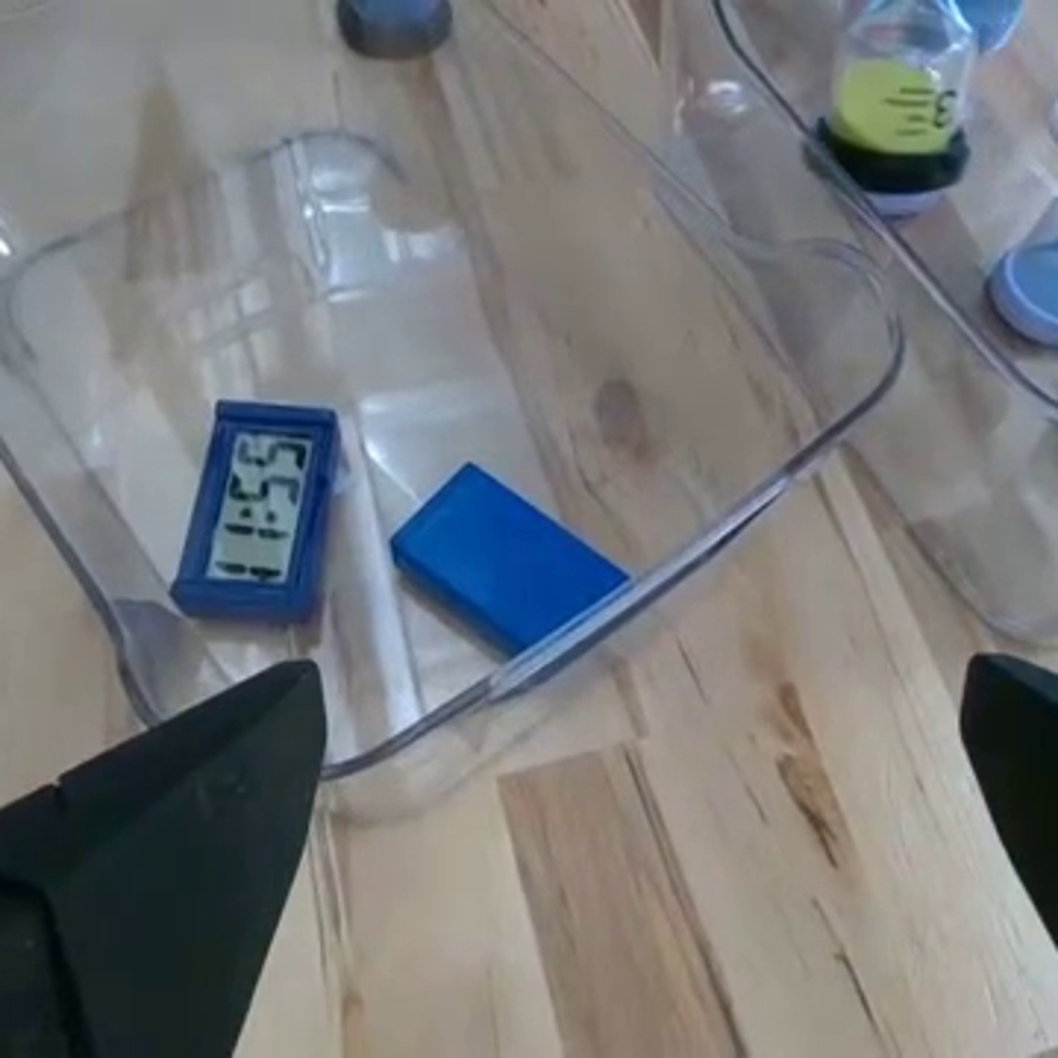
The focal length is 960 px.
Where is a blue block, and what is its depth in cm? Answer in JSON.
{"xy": [504, 553], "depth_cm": 25.9}
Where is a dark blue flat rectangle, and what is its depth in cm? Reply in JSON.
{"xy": [257, 509], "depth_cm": 26.2}
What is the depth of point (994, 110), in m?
0.39
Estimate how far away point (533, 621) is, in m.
0.25
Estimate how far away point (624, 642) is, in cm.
27.2
